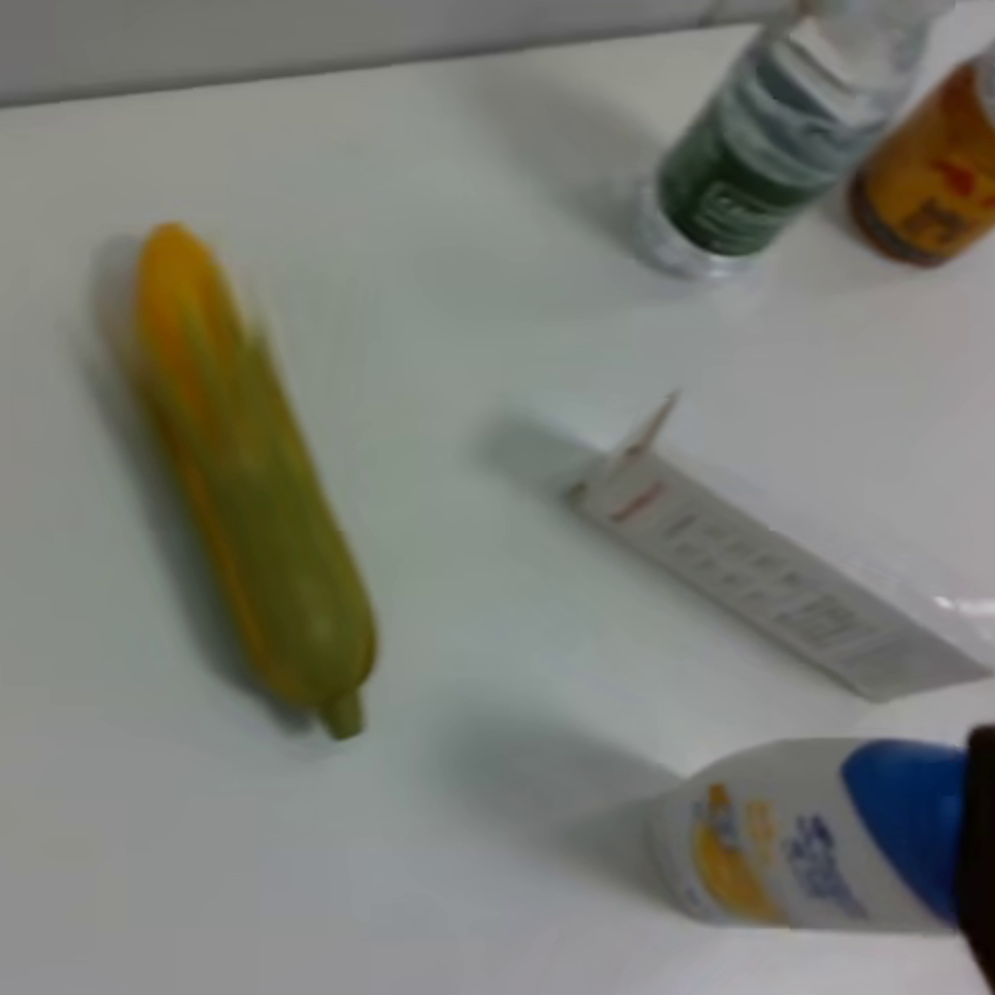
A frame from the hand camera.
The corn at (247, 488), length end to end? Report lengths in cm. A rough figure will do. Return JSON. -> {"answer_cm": 18}
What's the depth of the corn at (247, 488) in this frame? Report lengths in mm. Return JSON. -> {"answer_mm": 392}
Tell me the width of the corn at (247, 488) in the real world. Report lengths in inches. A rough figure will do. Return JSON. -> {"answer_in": 2}
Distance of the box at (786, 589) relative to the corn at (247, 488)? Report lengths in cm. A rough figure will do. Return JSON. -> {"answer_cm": 19}
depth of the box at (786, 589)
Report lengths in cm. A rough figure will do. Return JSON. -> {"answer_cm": 44}
